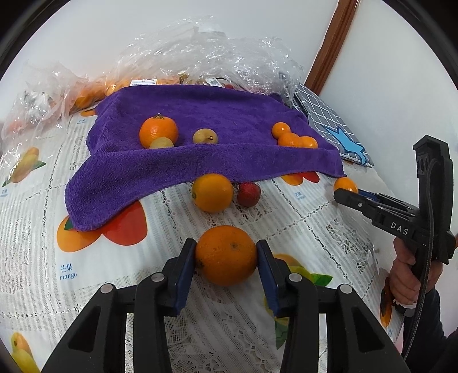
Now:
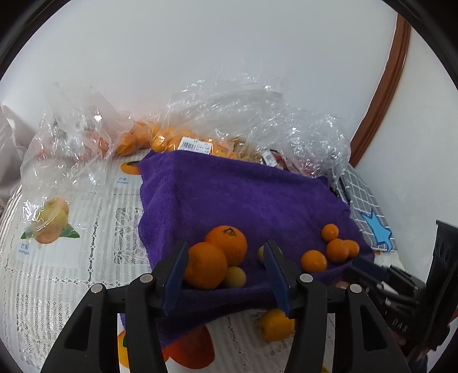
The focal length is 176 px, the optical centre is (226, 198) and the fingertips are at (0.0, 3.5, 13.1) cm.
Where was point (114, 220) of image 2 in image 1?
[73, 145]
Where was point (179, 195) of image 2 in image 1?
[124, 111]
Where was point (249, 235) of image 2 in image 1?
[189, 131]
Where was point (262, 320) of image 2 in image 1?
[192, 185]
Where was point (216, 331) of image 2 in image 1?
[150, 206]
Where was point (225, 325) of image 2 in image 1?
[159, 200]
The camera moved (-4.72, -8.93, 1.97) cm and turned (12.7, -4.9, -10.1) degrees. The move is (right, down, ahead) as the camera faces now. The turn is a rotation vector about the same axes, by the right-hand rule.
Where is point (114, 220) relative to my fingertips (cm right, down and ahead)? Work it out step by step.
In image 1: (73, 145)
Lens distortion: too large to triangulate
Depth by eye: about 16.8 cm
Right of the camera: about -12.6 cm
Down from the camera: about 2.5 cm
From the fingertips = (right, down, depth) - fingertips = (-12.6, 2.5, 16.8) - (0.0, 3.5, 13.1) = (-12.6, -1.0, 3.7) cm
Would closing now pinch that exact spot? no
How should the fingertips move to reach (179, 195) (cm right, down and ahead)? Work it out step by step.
In image 1: (124, 111)
Lens distortion: too large to triangulate
Depth by eye: about 20.1 cm
Right of the camera: about -5.6 cm
Down from the camera: about -0.4 cm
From the fingertips = (right, down, depth) - fingertips = (-5.6, -0.4, 20.1) - (0.0, 3.5, 13.1) = (-5.6, -3.9, 7.0) cm
Would closing now pinch that exact spot? no
